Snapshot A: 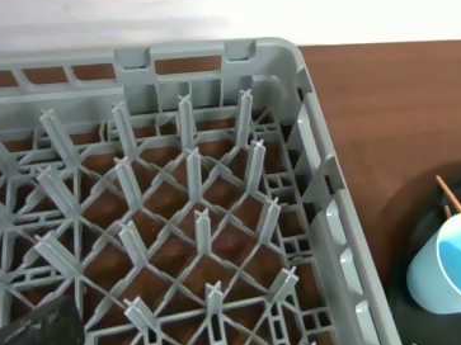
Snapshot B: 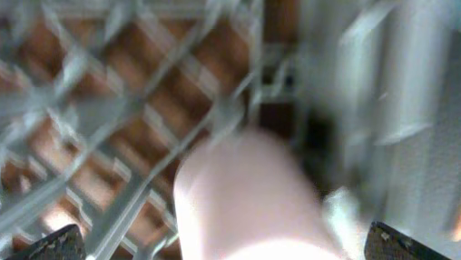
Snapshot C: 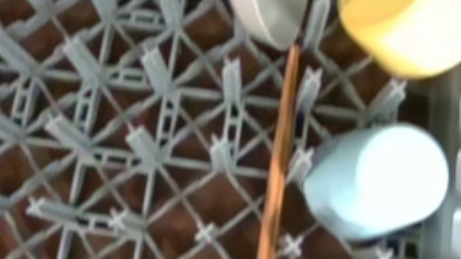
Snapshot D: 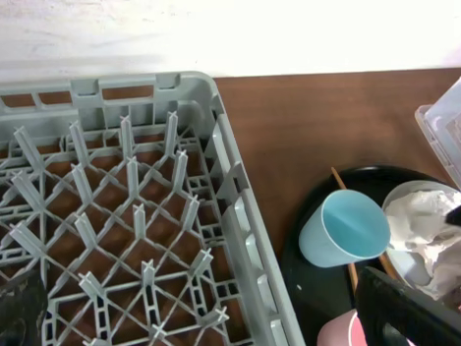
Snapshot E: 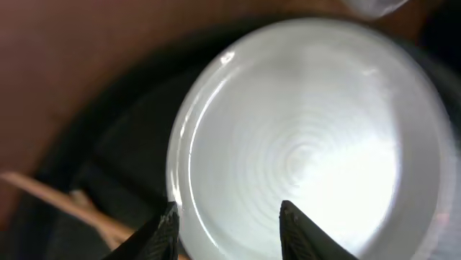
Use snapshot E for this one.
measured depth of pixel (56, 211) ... 6.3 inches.
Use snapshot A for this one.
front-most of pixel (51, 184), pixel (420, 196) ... Pixel (51, 184).
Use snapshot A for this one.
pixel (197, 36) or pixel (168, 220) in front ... Pixel (168, 220).
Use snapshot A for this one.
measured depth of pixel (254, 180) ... 15.4 inches.
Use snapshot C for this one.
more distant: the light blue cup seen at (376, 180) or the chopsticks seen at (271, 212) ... The chopsticks.
